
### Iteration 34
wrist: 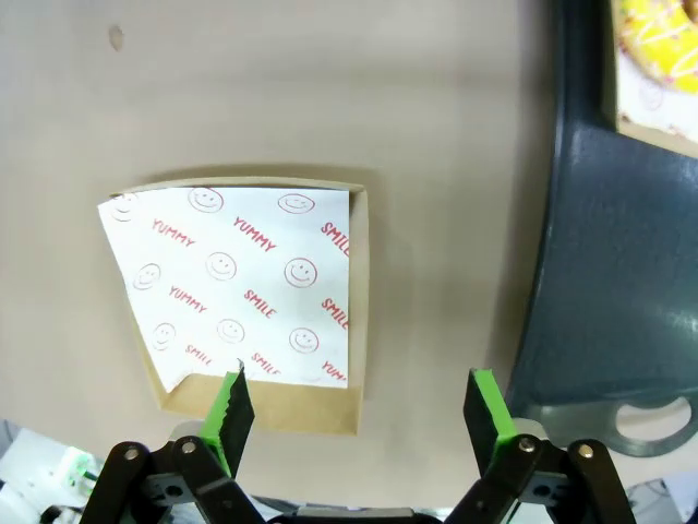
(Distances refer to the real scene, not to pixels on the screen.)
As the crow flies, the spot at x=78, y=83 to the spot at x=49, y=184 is 71 mm.

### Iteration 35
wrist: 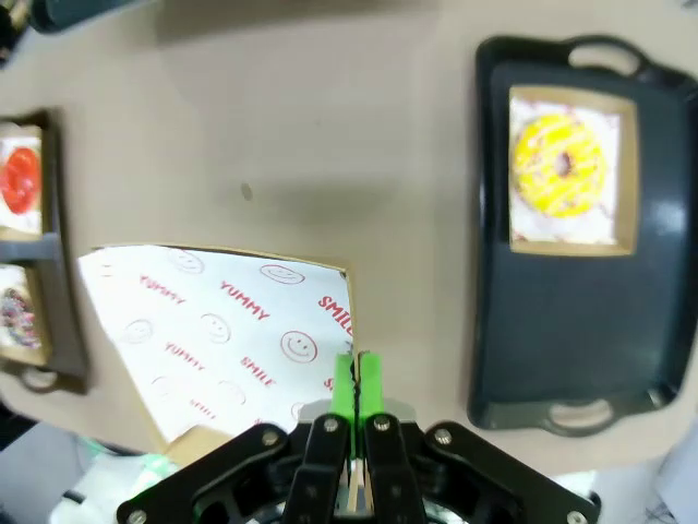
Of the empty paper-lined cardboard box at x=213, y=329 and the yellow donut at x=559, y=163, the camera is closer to the empty paper-lined cardboard box.

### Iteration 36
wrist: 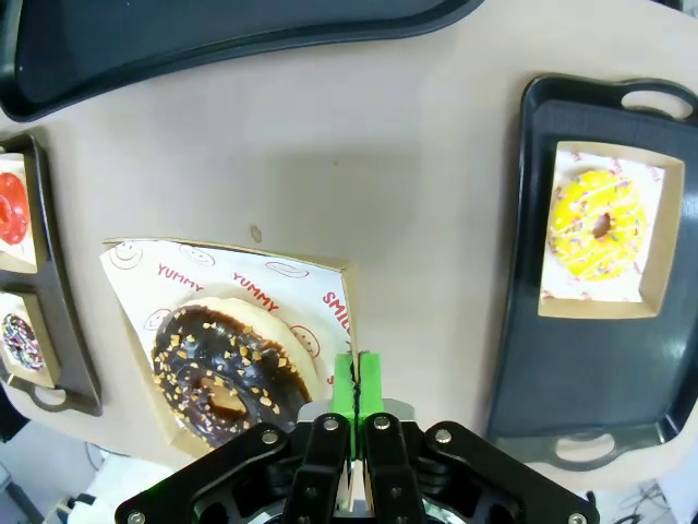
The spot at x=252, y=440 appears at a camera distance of 99 mm.
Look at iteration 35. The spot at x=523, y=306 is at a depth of 370 mm.
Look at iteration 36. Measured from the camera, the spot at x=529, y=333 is 348 mm away.
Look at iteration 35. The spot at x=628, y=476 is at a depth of 1387 mm.
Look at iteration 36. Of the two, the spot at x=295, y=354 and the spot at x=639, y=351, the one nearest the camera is the spot at x=295, y=354.
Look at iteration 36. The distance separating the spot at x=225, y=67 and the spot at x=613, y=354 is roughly 470 mm.
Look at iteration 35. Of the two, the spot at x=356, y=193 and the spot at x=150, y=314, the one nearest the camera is the spot at x=150, y=314.
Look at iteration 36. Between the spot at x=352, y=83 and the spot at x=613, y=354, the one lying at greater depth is the spot at x=613, y=354.
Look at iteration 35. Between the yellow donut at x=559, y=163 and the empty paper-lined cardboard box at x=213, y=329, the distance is 303 mm.
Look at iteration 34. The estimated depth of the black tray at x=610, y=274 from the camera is 192 mm.
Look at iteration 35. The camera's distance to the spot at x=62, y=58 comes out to 367 mm.
